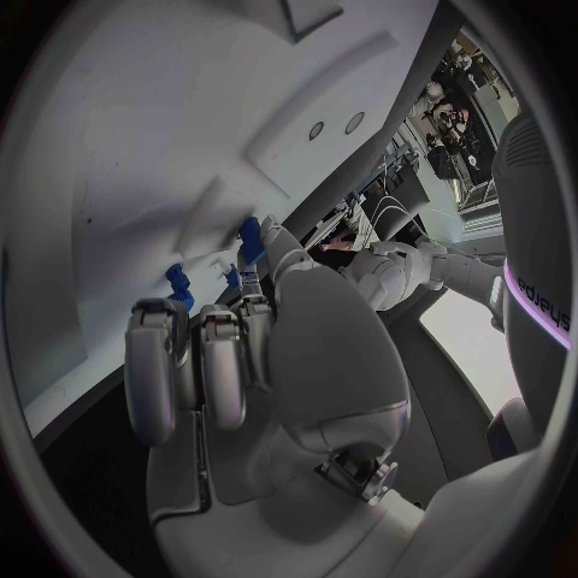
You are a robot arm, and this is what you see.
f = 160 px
Question: camera to the spot at pixel (x=228, y=153) distance pls
Measure in mm. Tell me briefly.
Answer: 68 millimeters.

Question: Tell me the distance from the viewpoint to the spot at pixel (x=272, y=166). Measure in mm. Tell me briefly.
Answer: Estimated at 90 millimeters.

Question: Roughly how far is the spot at pixel (x=228, y=153) from the spot at pixel (x=270, y=153) in the actual scene? Measure in mm. Answer in a sentence.
Answer: My estimate is 23 millimeters.

Question: Is the spot at pixel (x=391, y=176) further back in the scene than the spot at pixel (x=210, y=193)? Yes or no?
Answer: yes

Question: Find the distance between the spot at pixel (x=320, y=113) and the camera. Measure in mm. Tell me briefly.
Answer: Around 72 millimeters.

Question: Estimate the real-world distance between the spot at pixel (x=288, y=207) and the spot at pixel (x=391, y=176). Measure in mm. Tell me briefly.
Answer: About 1422 millimeters apart.

Question: Can you tell how far the spot at pixel (x=270, y=153) is from the camera? Measure in mm. Answer in a sentence.
Answer: It's about 78 millimeters away.

